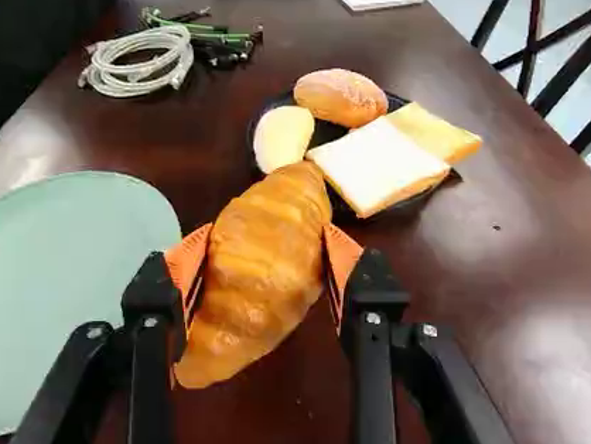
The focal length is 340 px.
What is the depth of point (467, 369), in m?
0.106
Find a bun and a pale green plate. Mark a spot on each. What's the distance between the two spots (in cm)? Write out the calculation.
Bun: at (341, 98), depth ≈ 42.4 cm
Pale green plate: at (24, 299), depth ≈ 30.2 cm
Offset across the image ≈ 37.7 cm
Depth offset = 42.4 − 30.2 = 12.2 cm
Distance = √(offset across the image² + depth offset²) = √(37.7² + 12.2²) = 39.6 cm
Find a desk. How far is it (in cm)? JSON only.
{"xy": [562, 378], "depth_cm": 25.2}
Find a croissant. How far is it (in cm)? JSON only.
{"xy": [258, 283], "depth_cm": 15.1}
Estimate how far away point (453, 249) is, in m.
0.335
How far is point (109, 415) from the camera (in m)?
0.243
